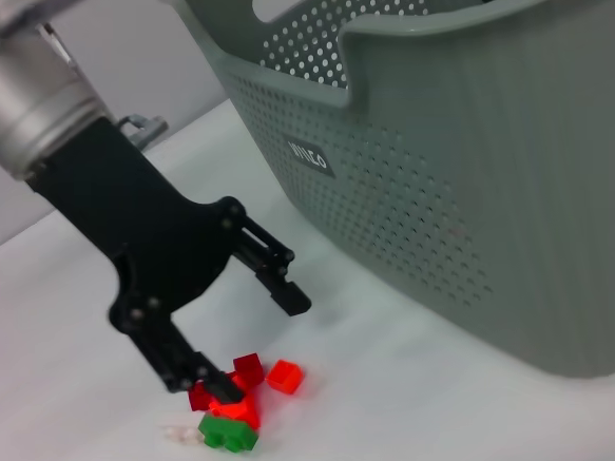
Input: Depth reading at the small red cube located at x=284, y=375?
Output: Around 374 millimeters.
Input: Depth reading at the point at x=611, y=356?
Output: Around 281 millimeters.
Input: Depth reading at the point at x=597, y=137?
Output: Around 209 millimeters.
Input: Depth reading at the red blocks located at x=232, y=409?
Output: Around 369 millimeters.
